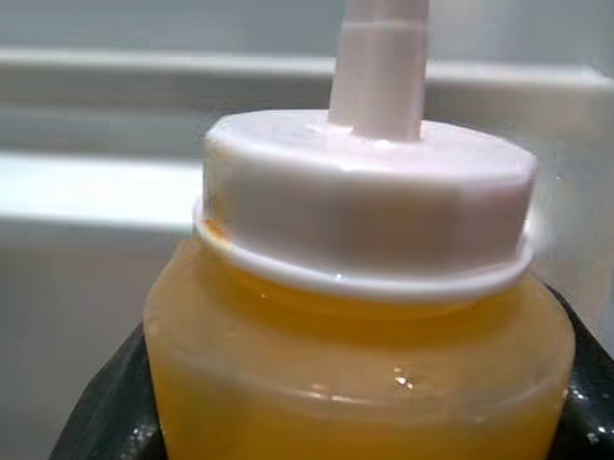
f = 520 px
The surface at [493, 294] sits 60 mm from the camera.
The range from the camera to the surface at [247, 243] is 57 mm.
Going straight from the surface at [310, 252] to the surface at [493, 294] covers 23 mm.
